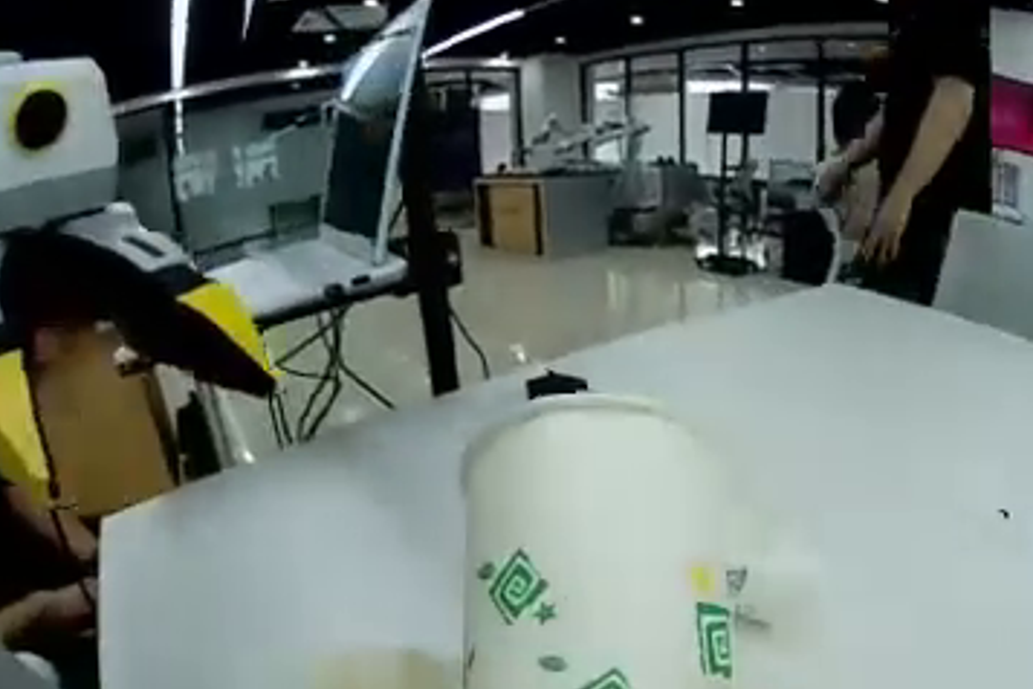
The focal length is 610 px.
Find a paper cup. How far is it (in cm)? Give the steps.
Location: (597, 499)
Opposite edges: (467, 610), (730, 610)
Apparent size = 730 - 467 = 263 px
Physical size ~ 5.0 cm
Distance = focal length * physical size / apparent size = 610 * 5.0 / 263 = 11.6 cm
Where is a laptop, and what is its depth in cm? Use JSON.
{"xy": [351, 209], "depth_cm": 57.3}
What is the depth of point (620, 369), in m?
0.685
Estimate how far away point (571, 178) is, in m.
4.627
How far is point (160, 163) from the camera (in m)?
4.413
